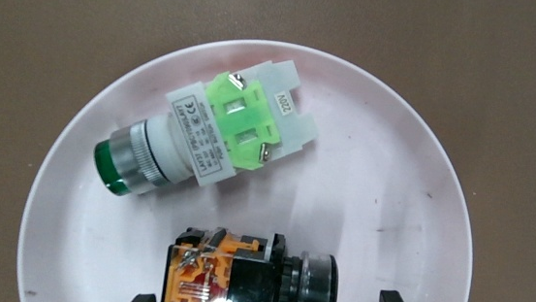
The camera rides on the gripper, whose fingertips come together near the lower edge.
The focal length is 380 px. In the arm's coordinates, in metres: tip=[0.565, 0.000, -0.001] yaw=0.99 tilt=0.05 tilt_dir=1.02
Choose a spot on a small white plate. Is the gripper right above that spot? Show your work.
Small white plate: at (369, 195)
Where the gripper would land: (270, 300)
Offset right in the image ≈ 0.046 m
Offset up in the image ≈ 0.045 m
Image right, in the arm's axes = (cos(yaw), sin(yaw)) = (cos(0.99), sin(0.99)) = (0.549, 0.836)
Image up, in the arm's axes = (-sin(yaw), cos(yaw)) = (-0.836, 0.549)
Move = offset right × image right + offset up × image up = 0.046 × (0.549, 0.836) + 0.045 × (-0.836, 0.549) = (-0.012, 0.063) m
Target = tip + move = (0.565, 0.000) + (-0.012, 0.063) = (0.553, 0.063) m
Distance to move = √((-0.012)² + 0.063²) = 0.064 m
Lined up (within 0.02 m)? 0.064 ≥ 0.02, so no
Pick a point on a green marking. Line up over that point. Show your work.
Green marking: at (246, 124)
Where the gripper would land: (270, 300)
Offset right in the image ≈ -0.006 m
Offset up in the image ≈ 0.077 m
Image right, in the arm's axes = (cos(yaw), sin(yaw)) = (cos(0.99), sin(0.99)) = (0.549, 0.836)
Image up, in the arm's axes = (-sin(yaw), cos(yaw)) = (-0.836, 0.549)
Move = offset right × image right + offset up × image up = -0.006 × (0.549, 0.836) + 0.077 × (-0.836, 0.549) = (-0.068, 0.037) m
Target = tip + move = (0.565, 0.000) + (-0.068, 0.037) = (0.497, 0.037) m
Distance to move = √((-0.068)² + 0.037²) = 0.077 m
Lined up before moving (within 0.02 m)? 0.077 ≥ 0.02, so no
